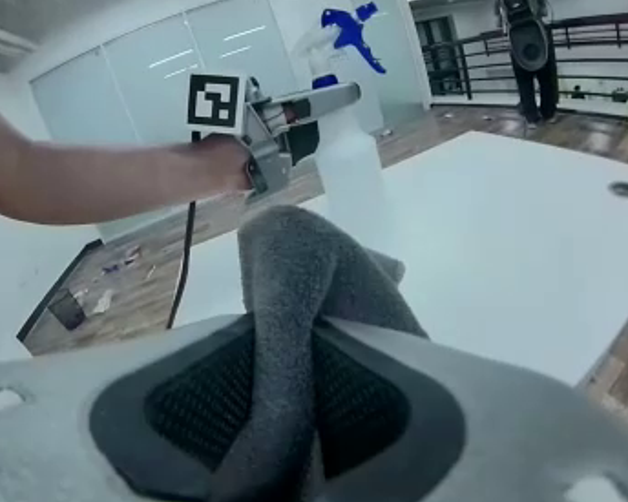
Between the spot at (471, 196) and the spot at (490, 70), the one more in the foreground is the spot at (471, 196).
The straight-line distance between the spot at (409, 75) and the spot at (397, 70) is 0.27m.
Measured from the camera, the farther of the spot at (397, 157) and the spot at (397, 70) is the spot at (397, 70).
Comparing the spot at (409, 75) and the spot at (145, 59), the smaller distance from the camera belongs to the spot at (145, 59).
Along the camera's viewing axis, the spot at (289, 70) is 3.01m out.
